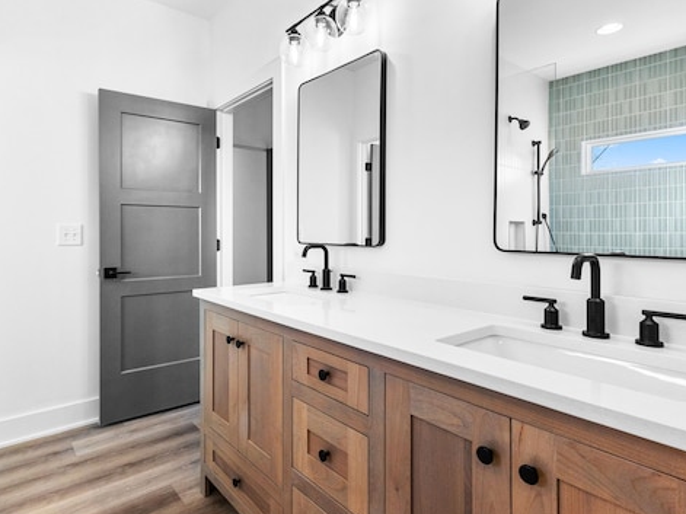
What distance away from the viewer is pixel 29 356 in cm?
232

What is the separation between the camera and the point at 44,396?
2377 mm

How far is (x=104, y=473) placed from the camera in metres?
2.01

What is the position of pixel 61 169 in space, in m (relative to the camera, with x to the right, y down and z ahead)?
(-1.68, -0.52, 2.37)

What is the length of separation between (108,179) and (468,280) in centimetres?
211

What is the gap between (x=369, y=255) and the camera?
1880 millimetres

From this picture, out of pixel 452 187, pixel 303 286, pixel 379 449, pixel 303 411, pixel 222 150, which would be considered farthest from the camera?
pixel 222 150

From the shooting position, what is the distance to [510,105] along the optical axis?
1.37 m

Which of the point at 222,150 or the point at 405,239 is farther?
the point at 222,150

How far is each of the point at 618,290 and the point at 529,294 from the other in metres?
0.22

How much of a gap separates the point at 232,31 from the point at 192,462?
2585mm

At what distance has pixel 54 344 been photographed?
2401 mm

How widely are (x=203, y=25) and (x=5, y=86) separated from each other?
1366 millimetres

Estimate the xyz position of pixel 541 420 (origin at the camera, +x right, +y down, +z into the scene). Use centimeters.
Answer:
(34, 28, 80)

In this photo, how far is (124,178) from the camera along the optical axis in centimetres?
249

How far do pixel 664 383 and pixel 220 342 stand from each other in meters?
1.39

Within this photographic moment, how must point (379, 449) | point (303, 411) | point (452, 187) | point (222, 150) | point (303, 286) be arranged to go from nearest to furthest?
point (379, 449)
point (303, 411)
point (452, 187)
point (303, 286)
point (222, 150)

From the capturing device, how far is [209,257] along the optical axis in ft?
9.45

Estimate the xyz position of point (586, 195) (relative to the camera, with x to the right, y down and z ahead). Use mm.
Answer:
(652, -170, 1236)

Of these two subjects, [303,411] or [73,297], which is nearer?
[303,411]

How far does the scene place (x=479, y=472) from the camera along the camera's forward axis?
890mm

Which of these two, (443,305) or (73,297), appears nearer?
(443,305)

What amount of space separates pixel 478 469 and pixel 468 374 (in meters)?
0.19
